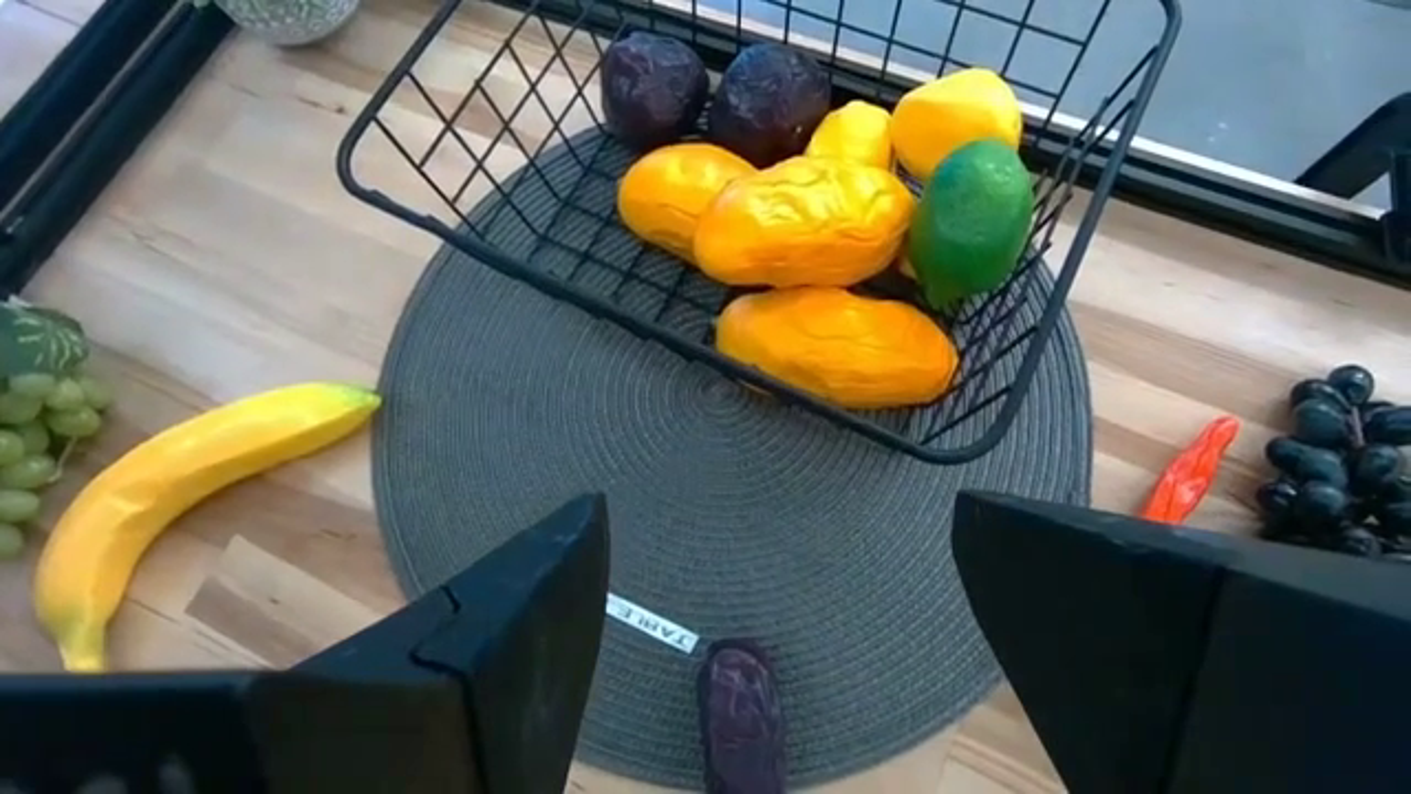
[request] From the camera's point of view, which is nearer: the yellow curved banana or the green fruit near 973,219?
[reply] green fruit
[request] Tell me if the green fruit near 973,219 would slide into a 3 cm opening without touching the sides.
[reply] no
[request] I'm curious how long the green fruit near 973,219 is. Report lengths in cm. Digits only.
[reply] 7.3
